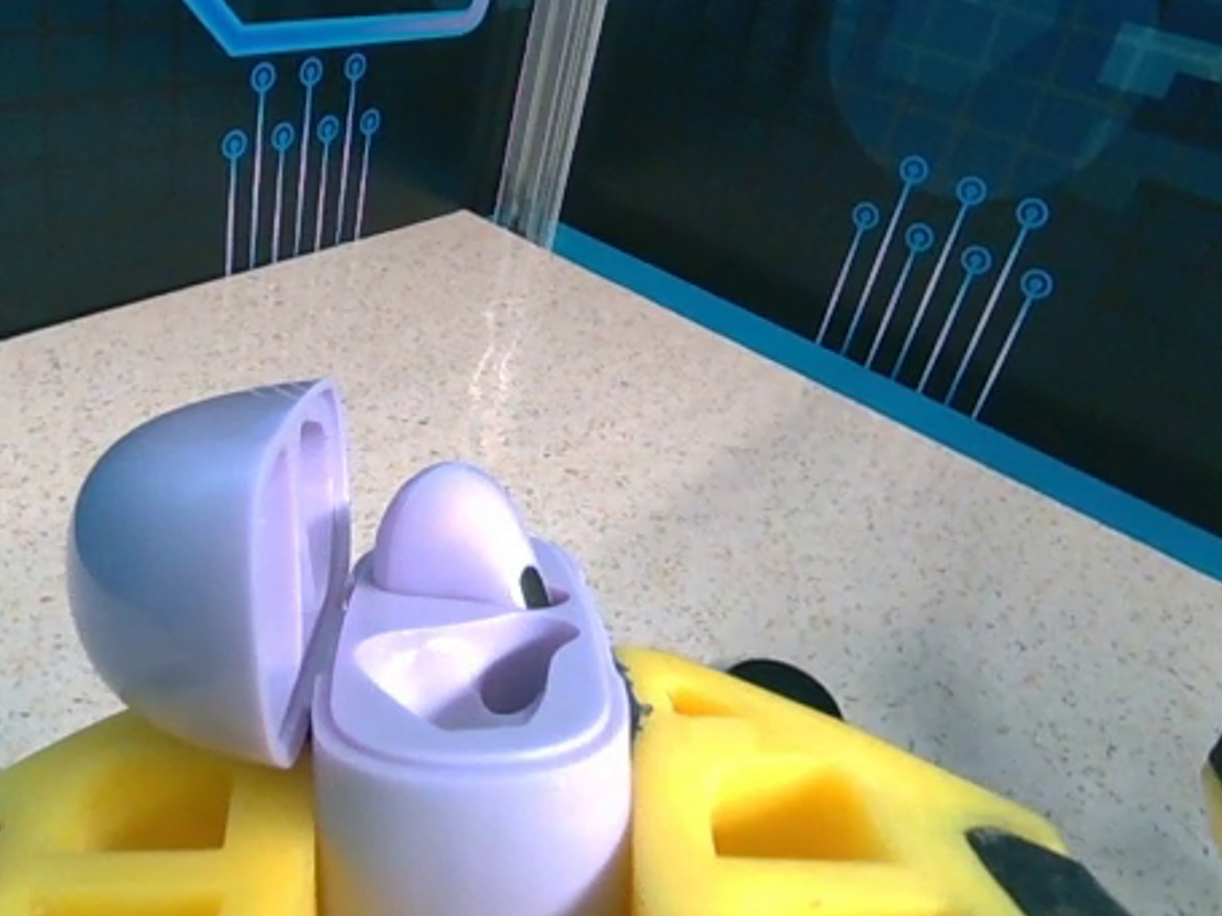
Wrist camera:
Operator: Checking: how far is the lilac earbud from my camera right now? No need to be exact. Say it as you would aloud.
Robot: three inches
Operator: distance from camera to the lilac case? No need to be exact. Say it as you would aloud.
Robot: three inches
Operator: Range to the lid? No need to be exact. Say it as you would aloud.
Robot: two inches
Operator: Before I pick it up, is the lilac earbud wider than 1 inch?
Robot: no
